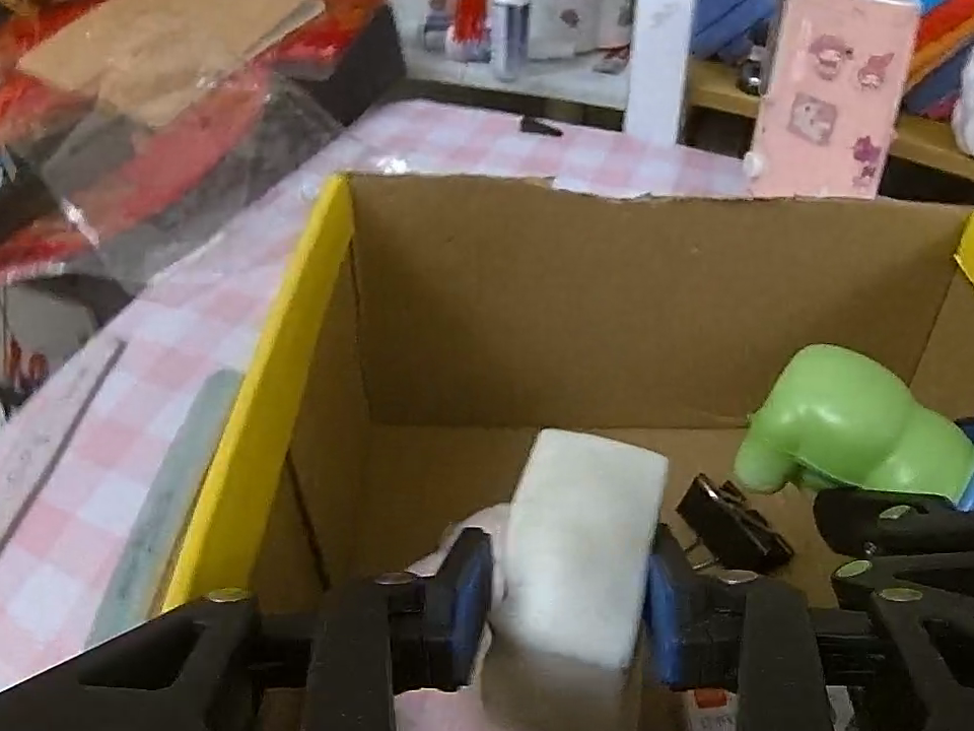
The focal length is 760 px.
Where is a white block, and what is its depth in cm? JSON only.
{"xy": [582, 545], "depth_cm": 13.2}
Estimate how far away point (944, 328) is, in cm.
27.3
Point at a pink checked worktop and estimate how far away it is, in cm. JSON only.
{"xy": [103, 463], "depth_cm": 27.6}
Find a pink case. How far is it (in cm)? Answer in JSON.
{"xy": [836, 88], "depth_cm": 38.3}
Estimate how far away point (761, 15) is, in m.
0.539
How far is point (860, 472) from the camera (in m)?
0.183
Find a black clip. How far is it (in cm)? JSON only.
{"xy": [735, 525], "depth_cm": 26.1}
